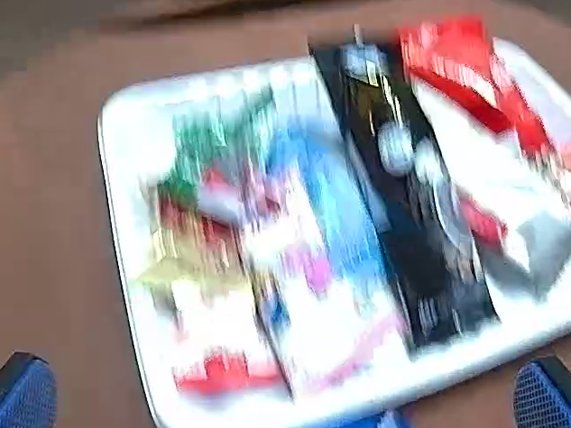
Relative to the camera, where is the black packet? Axes are x forward, y right, z down; units are cm. -> 25.6, 6.9, 2.2
